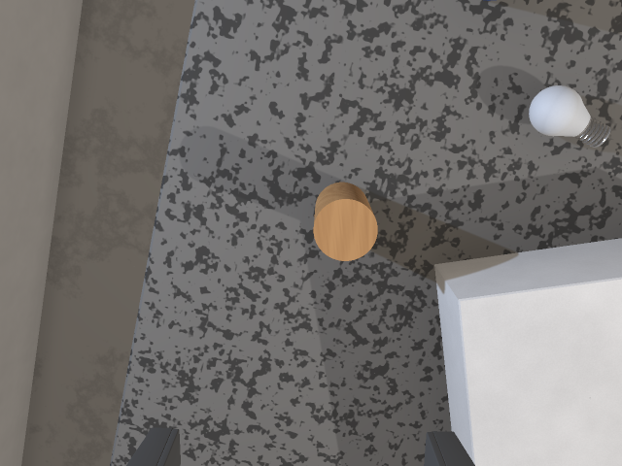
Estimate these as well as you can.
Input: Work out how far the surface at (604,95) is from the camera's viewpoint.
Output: 30cm
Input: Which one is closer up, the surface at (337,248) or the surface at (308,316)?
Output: the surface at (337,248)
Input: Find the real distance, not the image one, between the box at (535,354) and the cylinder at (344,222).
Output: 12cm
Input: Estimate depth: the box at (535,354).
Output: 27cm
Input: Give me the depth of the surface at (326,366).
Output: 34cm
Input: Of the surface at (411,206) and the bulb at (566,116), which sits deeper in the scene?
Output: the surface at (411,206)
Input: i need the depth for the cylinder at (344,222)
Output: 26cm
